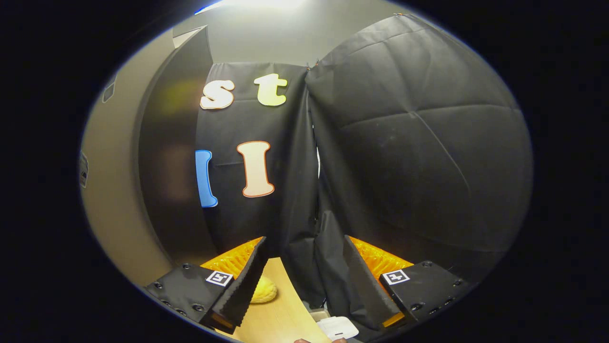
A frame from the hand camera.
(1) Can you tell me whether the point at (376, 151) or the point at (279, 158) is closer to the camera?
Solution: Should be the point at (376, 151).
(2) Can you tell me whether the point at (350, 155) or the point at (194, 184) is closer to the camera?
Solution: Should be the point at (194, 184).
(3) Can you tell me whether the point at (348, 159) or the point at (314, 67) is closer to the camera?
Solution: Should be the point at (348, 159).
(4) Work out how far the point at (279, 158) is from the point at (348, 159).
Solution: Straight line: 15.4 inches.
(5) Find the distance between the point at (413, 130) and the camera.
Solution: Looks like 12.2 inches.
